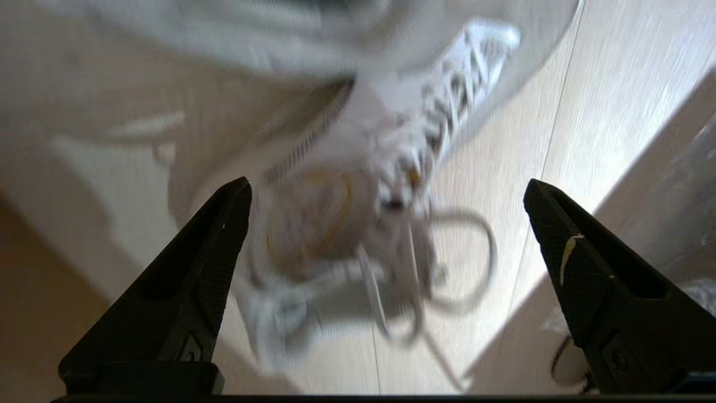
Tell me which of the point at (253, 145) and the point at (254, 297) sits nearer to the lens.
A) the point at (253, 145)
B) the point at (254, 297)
A
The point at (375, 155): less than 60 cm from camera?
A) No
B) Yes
B
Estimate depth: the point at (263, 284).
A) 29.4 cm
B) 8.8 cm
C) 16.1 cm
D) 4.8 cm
A
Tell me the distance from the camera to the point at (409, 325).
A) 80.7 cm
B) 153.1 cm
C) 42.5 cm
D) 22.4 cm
C
